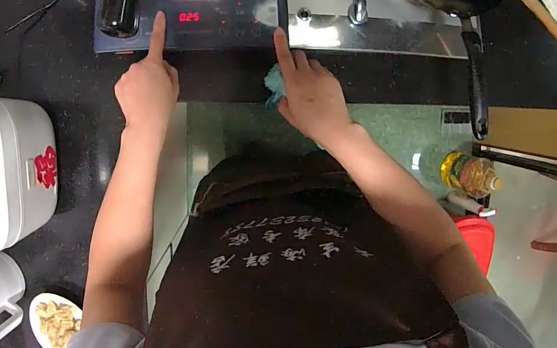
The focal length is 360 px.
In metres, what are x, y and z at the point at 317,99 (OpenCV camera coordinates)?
(0.051, -0.093, 0.453)

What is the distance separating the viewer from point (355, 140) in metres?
0.45

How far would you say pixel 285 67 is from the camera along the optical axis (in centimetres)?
48.0

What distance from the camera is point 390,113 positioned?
1510 mm

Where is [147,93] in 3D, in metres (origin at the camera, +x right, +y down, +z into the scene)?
(-0.166, -0.102, 0.431)

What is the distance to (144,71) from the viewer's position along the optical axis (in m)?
0.43

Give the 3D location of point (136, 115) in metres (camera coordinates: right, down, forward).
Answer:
(-0.179, -0.073, 0.430)

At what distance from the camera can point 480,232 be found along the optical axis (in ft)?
4.29

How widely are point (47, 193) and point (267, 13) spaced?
1.671 feet

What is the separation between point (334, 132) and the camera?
446 millimetres

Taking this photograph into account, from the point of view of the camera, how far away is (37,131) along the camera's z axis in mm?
541

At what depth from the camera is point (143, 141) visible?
0.42m

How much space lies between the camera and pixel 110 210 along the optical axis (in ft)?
1.34

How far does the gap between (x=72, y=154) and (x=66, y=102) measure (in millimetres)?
109
